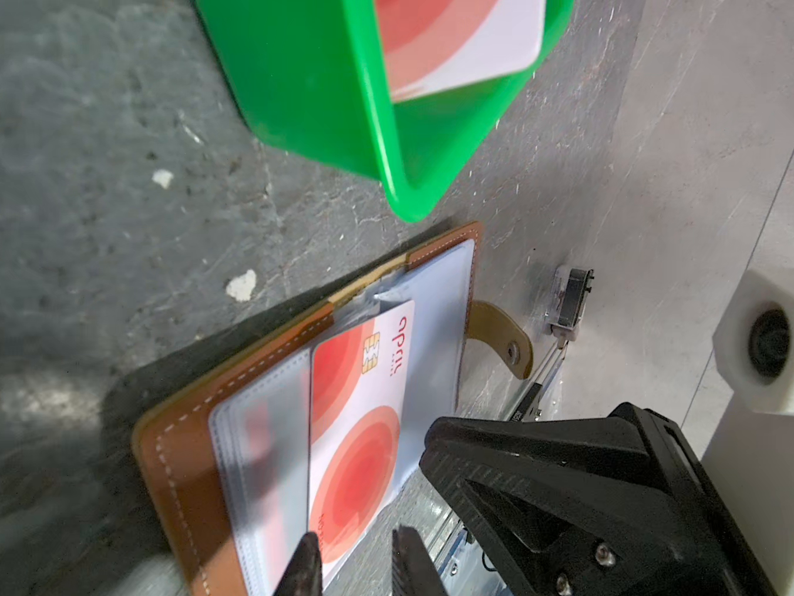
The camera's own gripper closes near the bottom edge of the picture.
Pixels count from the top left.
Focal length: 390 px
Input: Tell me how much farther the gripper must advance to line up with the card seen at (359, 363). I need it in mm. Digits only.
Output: 42
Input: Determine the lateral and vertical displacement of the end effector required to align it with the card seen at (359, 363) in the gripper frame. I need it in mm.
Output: right: 1, up: 26
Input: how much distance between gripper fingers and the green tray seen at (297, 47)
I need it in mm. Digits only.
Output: 96
